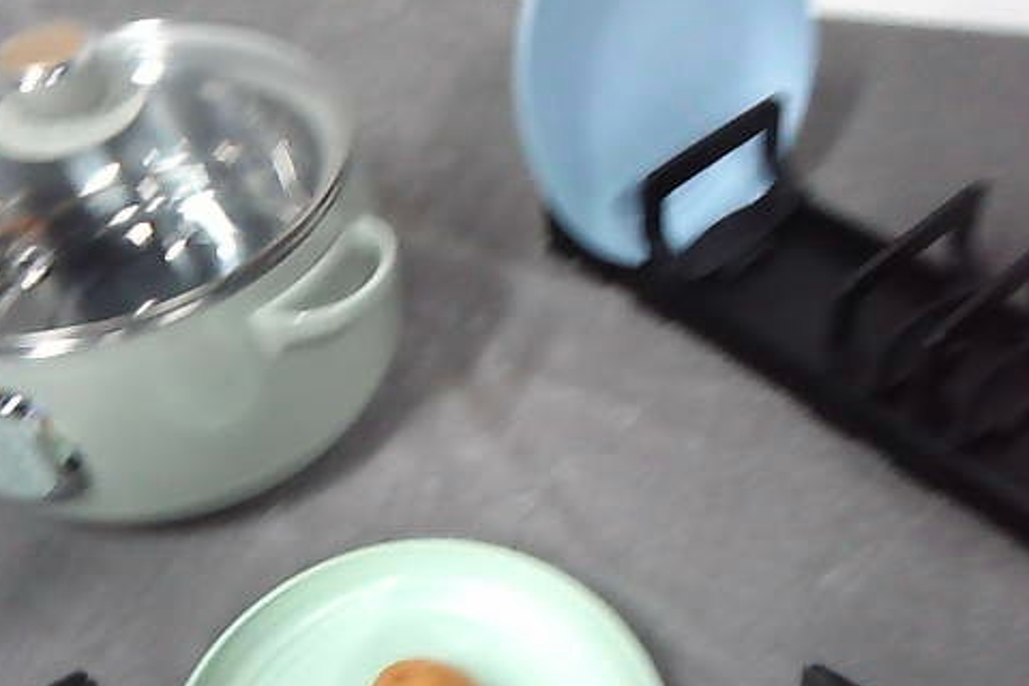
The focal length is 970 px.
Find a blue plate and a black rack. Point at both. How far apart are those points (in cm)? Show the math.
Blue plate: at (642, 52), depth ≈ 50.9 cm
Black rack: at (914, 316), depth ≈ 47.9 cm
Difference in the image plane ≈ 19.1 cm
Depth difference = 50.9 - 47.9 = 3.0 cm
Total distance = √(difference in the image plane² + depth difference²) = √(19.1² + 3.0²) = 19.3 cm
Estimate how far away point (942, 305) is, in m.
0.481
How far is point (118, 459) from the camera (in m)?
0.412
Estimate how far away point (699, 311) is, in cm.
51.0
